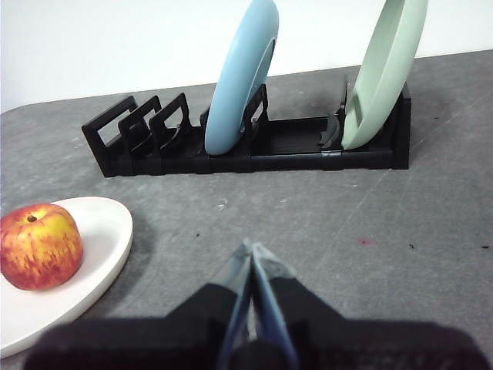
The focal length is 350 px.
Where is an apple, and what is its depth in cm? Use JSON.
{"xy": [41, 250], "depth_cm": 29.0}
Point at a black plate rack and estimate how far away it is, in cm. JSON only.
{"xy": [146, 148], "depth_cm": 50.6}
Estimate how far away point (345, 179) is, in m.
0.383
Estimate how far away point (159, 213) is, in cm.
39.5
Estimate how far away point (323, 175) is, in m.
0.399
